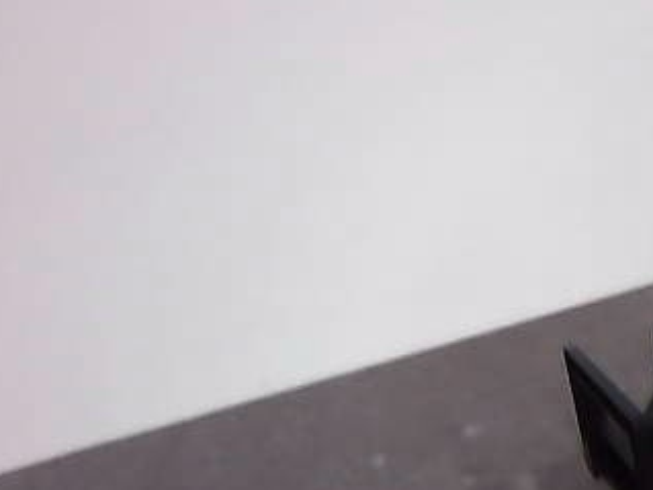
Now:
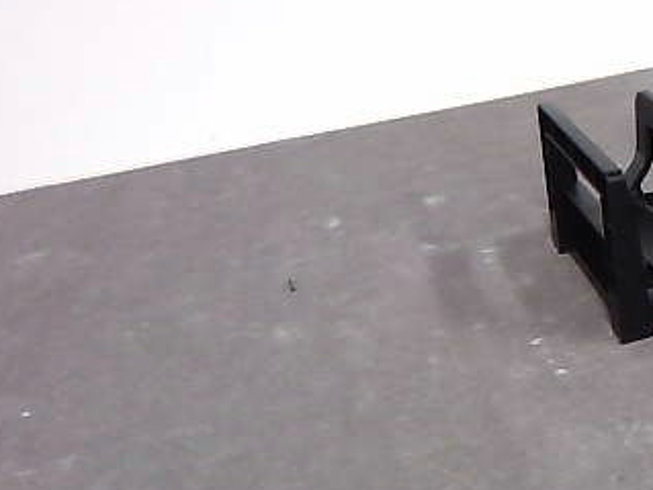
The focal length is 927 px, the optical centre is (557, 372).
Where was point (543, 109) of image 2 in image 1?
[569, 352]
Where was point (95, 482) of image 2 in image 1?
out of view
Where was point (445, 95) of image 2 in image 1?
[476, 323]
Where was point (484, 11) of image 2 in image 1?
[507, 246]
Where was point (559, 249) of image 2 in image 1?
[594, 474]
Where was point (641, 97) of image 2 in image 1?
out of view
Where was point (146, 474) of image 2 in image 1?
out of view
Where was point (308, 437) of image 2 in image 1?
out of view
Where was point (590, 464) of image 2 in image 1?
out of view
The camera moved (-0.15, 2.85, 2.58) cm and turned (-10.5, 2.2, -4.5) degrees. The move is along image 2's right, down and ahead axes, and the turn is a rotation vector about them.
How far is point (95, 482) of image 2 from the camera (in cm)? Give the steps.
Match in image 1: out of view, so can't triangulate
Estimated depth ≈ 36.7 cm
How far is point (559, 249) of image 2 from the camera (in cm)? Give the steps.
Match in image 1: (594, 474)
Lens distortion: small
Without the rotation = (594, 474) rotated by (10.5, -2.2, 4.5) degrees = (557, 305)
Disparity in y = 305 - 249 = 56 px
Pixels from centre = 305 - 372 = -67 px
Depth = (focal length * move down - pixels from centre * move ahead) / disparity = (927 * 2.85 - (-67) * 2.58) / 56 = (2641.95 - (-172.86)) / 56 = 2814.81 / 56 = 50.3 cm
